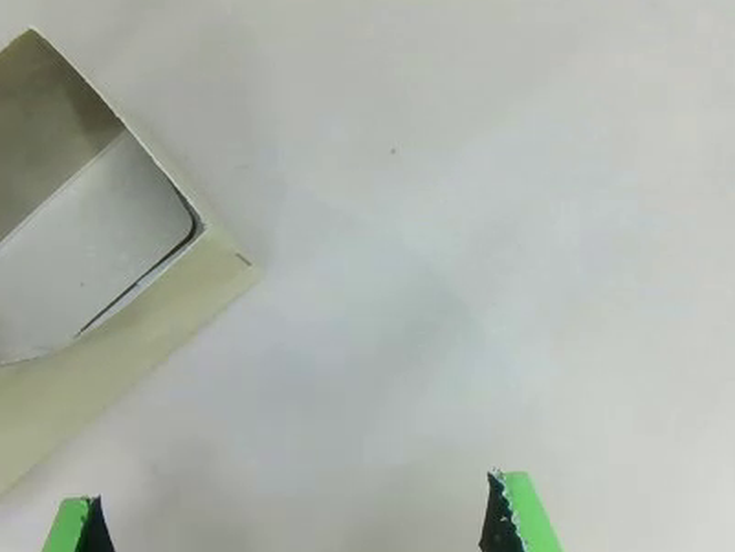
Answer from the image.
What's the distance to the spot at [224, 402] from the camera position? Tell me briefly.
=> I'd say 24 centimeters.
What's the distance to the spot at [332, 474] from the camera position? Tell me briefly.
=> I'd say 23 centimeters.
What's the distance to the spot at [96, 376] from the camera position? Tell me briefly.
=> I'd say 20 centimeters.
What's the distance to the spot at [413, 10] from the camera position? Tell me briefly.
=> I'd say 26 centimeters.
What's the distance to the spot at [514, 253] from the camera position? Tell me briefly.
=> I'd say 24 centimeters.
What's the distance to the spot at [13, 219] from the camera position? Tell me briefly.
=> I'd say 24 centimeters.
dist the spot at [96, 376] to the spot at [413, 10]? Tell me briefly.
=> It's about 19 centimeters.
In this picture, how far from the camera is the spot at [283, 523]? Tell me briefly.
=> Its depth is about 23 centimeters.
